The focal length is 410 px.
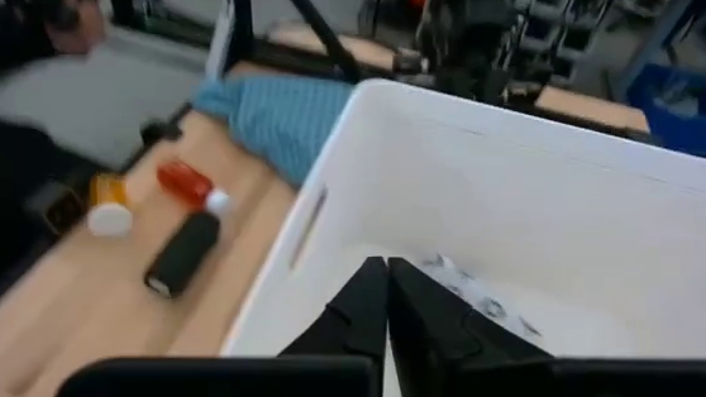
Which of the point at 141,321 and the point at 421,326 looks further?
the point at 141,321

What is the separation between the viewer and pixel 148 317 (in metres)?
0.414

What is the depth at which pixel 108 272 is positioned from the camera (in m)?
0.441

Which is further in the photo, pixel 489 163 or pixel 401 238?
pixel 401 238

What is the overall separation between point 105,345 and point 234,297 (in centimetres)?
12.9

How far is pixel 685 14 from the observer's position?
2036 mm

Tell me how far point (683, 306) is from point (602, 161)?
0.626ft

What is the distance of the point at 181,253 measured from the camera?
1.401 feet

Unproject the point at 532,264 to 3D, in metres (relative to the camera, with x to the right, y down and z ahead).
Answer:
(0.193, 0.072, 0.444)

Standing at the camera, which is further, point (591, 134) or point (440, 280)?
point (440, 280)

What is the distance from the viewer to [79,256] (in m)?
0.449

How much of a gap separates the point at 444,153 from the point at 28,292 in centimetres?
44.7

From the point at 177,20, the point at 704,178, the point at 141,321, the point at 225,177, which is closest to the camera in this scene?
the point at 704,178

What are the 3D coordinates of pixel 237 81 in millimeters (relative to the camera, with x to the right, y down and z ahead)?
(-190, -192, 669)

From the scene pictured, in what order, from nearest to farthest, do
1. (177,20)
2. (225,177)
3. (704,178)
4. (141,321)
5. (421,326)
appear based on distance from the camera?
1. (421,326)
2. (704,178)
3. (141,321)
4. (225,177)
5. (177,20)

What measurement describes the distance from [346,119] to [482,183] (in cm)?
15.2

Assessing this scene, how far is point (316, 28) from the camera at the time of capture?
0.667 meters

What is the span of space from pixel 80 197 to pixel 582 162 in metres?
0.528

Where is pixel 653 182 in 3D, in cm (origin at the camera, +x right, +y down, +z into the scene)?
(24.9, -1.3, 34.2)

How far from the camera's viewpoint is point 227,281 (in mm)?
452

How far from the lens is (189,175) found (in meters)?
0.510

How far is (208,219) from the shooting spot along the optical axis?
1.546 feet

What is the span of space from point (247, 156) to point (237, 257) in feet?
0.559
